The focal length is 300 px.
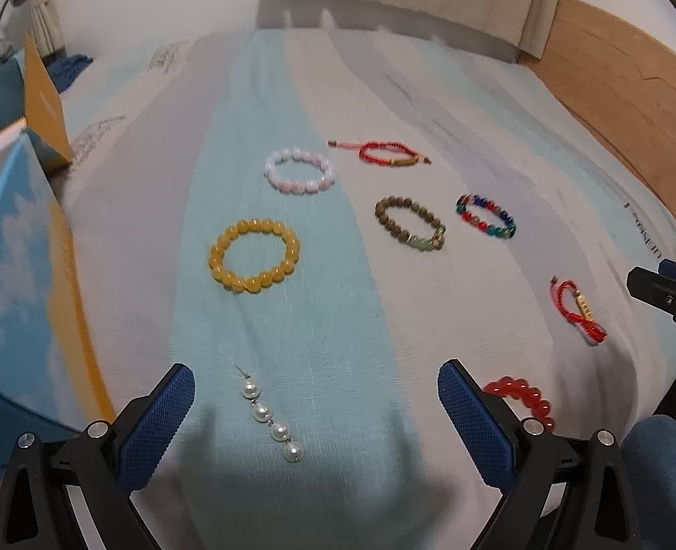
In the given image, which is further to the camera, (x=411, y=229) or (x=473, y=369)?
(x=411, y=229)

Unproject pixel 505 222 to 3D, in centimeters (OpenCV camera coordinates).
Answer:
(18.1, -5.7, 28.6)

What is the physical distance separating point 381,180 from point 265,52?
0.668 metres

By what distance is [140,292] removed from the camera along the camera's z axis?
181 mm

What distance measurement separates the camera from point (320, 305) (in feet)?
0.648

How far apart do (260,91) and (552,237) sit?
506 mm

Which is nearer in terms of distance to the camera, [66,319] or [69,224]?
[66,319]

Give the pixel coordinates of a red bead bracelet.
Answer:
(521,395)

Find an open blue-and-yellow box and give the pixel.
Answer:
(19, 276)

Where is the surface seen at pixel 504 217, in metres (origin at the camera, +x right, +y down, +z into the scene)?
(0.182, -0.063, 0.288)

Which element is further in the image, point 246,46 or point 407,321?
point 246,46

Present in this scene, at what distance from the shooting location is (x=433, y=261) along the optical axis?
0.767 ft

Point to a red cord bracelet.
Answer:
[384, 154]

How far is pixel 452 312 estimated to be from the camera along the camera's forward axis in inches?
8.18

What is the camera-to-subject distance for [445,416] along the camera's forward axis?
163 millimetres

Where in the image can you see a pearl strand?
(266, 417)

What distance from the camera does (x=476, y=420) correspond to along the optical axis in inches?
3.06

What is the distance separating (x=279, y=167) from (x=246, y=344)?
187mm

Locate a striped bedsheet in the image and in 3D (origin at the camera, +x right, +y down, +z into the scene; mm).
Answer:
(328, 305), at (-6, 20, 198)

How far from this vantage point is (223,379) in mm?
158

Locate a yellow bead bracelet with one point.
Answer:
[253, 255]

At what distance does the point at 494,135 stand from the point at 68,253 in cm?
64.0

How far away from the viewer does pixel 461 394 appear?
3.58 inches
